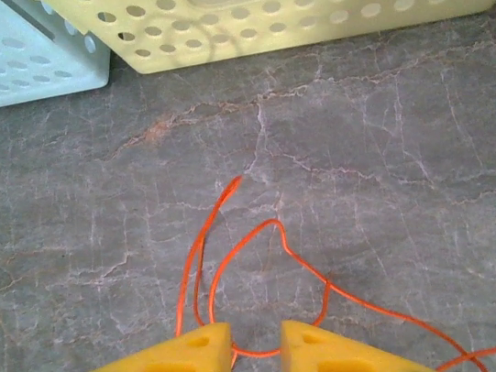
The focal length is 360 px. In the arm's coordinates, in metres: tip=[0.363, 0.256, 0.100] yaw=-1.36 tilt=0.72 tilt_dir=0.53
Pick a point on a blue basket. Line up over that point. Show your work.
Blue basket: at (20, 54)
Where the gripper would land: (299, 313)
Offset right in the image ≈ -0.126 m
Offset up in the image ≈ 0.124 m
Image right, in the arm's axes = (cos(yaw), sin(yaw)) = (cos(-1.36), sin(-1.36)) = (0.209, -0.978)
Image up, in the arm's axes = (-sin(yaw), cos(yaw)) = (0.978, 0.209)
Move = offset right × image right + offset up × image up = -0.126 × (0.209, -0.978) + 0.124 × (0.978, 0.209) = (0.095, 0.149) m
New position = tip + move = (0.363, 0.256) + (0.095, 0.149) = (0.458, 0.405) m
Length of the move = √(0.095² + 0.149²) = 0.177 m
Lined up before the move (within 0.02 m)? 0.177 ≥ 0.02, so no
